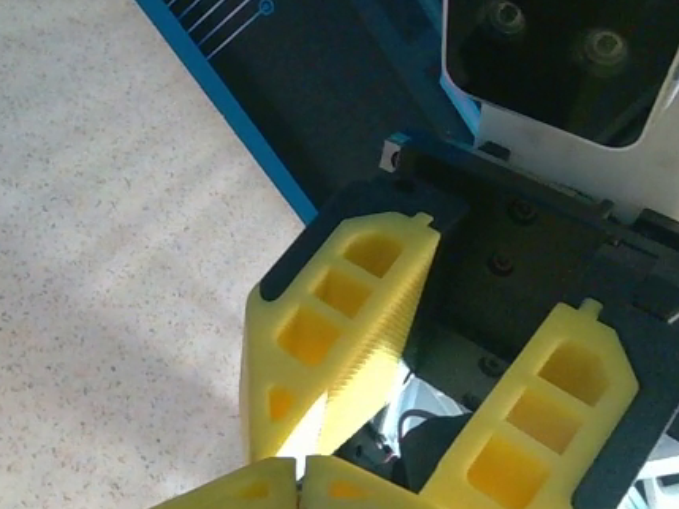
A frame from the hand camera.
- estimated depth of the point at (116, 133): 518 millimetres.
- estimated depth of the point at (206, 87): 686 millimetres.
- estimated depth of the point at (26, 225): 400 millimetres.
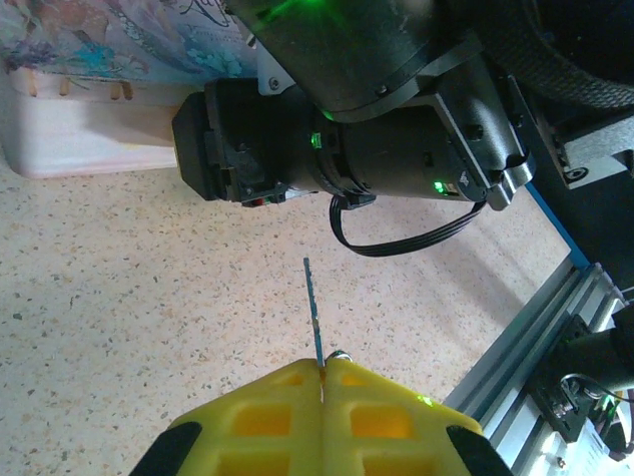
- estimated depth of the point at (544, 347): 463 millimetres.
- estimated depth of the point at (298, 353): 281 millimetres.
- estimated depth of the point at (411, 131): 138 millimetres.
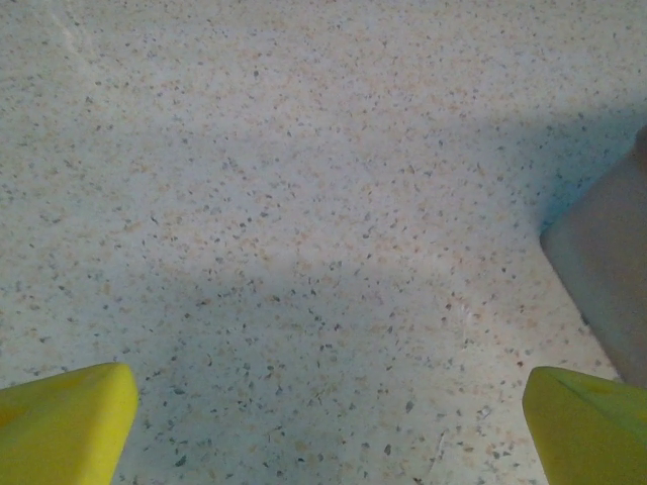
- estimated depth of the point at (518, 158): 230 millimetres.
- estimated depth of the point at (484, 264): 195 millimetres.
- estimated depth of the point at (608, 217): 158 millimetres.
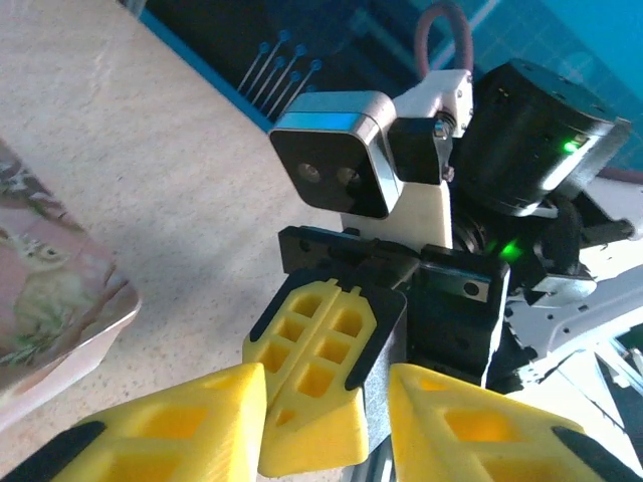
- estimated depth of the point at (578, 60): 563 millimetres.
- estimated depth of the point at (631, 197): 265 millimetres.
- estimated depth of the point at (351, 354): 131 millimetres.
